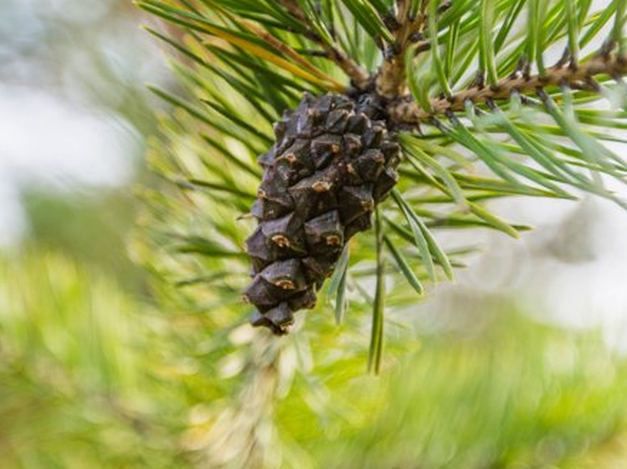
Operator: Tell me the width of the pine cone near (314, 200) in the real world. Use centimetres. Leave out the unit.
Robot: 2.0
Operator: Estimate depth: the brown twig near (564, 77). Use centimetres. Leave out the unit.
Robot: 17.1
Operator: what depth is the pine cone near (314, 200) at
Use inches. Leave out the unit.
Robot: 7.2
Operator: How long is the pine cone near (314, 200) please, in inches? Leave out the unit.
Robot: 1.8
